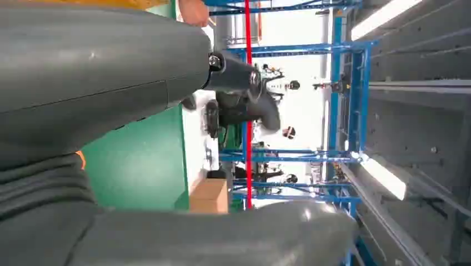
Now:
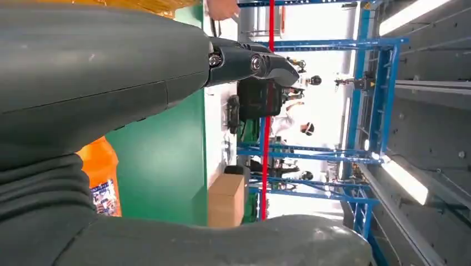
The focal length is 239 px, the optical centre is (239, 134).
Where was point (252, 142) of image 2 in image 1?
[235, 148]
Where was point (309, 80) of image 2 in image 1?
[288, 85]
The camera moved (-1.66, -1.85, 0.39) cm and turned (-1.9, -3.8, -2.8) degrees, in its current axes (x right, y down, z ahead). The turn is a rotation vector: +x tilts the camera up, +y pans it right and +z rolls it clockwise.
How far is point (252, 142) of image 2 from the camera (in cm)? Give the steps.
Match in image 1: (235, 148)
Lens distortion: small
Without the rotation = (235, 148) rotated by (1.9, 3.8, 2.8) degrees = (250, 140)
Parallax in x = 250 - 252 = -2 px, too small to triangulate
Depth by eye ≈ 249.0 cm
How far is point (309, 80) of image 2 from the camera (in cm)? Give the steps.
Match in image 1: (288, 85)
Lens distortion: small
Without the rotation = (288, 85) rotated by (1.9, 3.8, 2.8) degrees = (308, 79)
Parallax in x = 308 - 309 = -1 px, too small to triangulate
Depth by eye ≈ 331.3 cm
